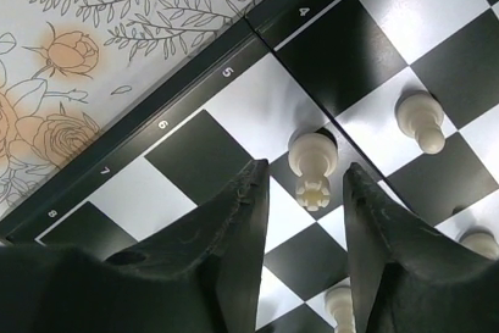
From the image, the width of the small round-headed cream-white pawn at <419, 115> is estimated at 0.015 metres.
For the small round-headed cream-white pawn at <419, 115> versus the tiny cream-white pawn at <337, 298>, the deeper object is the tiny cream-white pawn.
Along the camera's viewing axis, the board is 0.152 metres out.
